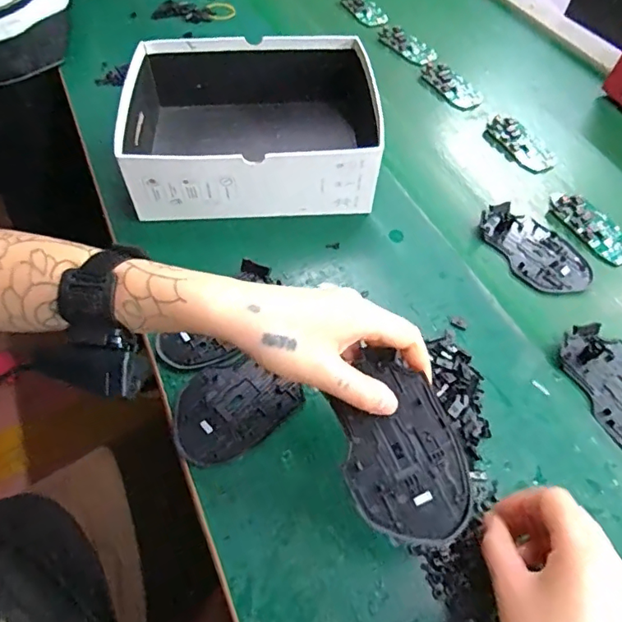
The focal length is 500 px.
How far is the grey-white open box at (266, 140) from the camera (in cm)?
53.3
